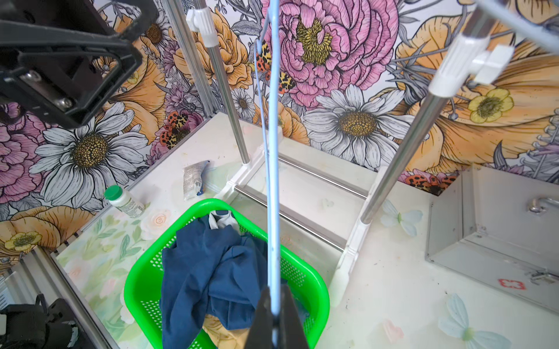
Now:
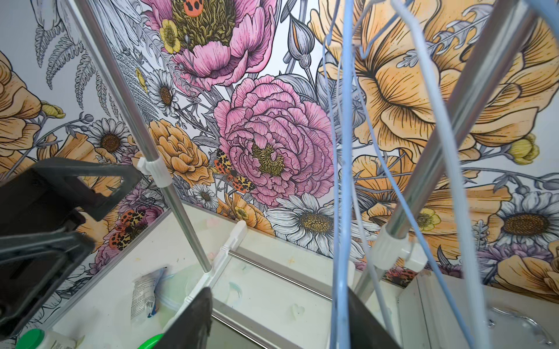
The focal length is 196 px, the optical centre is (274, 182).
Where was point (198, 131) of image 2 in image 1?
[239, 14]
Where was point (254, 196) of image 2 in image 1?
[293, 96]
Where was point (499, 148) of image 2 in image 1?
out of view
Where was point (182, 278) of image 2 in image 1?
[223, 171]
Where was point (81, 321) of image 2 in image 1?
[146, 193]
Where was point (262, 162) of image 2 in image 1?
[306, 48]
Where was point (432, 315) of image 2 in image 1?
[473, 200]
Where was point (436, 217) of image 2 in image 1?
[509, 101]
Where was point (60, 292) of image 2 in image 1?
[127, 173]
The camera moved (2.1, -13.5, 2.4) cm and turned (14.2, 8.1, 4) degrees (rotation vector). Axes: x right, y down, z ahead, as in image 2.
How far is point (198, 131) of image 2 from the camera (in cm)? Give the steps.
Match in image 1: (239, 14)
Lens distortion: small, but non-square pixels can throw off triangulation
Depth by eye ≈ 57.5 cm
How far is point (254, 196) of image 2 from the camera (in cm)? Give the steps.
Match in image 1: (293, 96)
Lens distortion: small, but non-square pixels can throw off triangulation
Depth by eye ≈ 63.7 cm
